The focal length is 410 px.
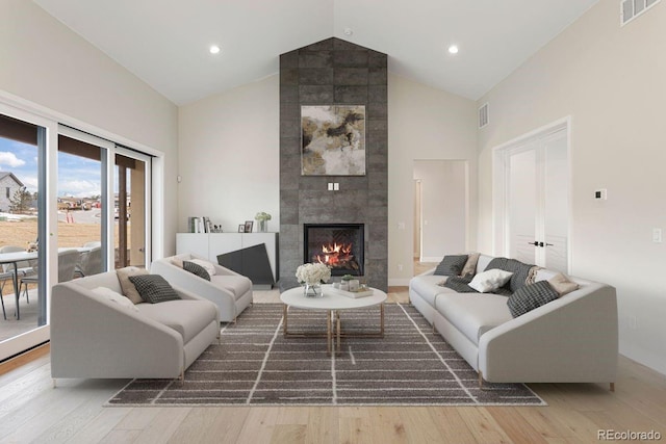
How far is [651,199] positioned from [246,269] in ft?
17.3

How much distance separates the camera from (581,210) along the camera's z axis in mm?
4137

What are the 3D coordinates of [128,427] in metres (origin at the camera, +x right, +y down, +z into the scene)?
(-1.18, 1.19, 2.35)

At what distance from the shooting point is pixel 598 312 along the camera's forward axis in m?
2.76

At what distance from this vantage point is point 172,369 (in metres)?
2.86

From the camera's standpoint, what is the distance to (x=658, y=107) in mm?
3178

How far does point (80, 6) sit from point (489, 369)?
4.71 meters

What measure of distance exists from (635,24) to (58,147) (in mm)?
5496

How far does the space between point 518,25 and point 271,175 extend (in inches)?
168

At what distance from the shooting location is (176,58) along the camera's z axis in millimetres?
5480

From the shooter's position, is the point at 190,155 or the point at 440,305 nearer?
the point at 440,305

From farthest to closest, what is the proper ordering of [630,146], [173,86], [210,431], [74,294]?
1. [173,86]
2. [630,146]
3. [74,294]
4. [210,431]

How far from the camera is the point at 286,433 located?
2303 millimetres

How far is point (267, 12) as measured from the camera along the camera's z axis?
5113 mm

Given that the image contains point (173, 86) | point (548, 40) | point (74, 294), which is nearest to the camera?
point (74, 294)

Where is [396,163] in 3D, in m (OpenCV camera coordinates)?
(1.11, -1.01, 7.04)

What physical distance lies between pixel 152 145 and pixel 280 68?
231cm

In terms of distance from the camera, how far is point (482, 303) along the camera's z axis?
11.5ft

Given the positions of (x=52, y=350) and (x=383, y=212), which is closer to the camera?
(x=52, y=350)

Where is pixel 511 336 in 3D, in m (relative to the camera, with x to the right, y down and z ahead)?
(1.21, 0.78, 2.77)

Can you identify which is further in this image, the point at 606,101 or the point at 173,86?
the point at 173,86

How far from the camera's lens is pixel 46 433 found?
2289 millimetres

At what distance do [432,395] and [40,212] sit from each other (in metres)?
3.86
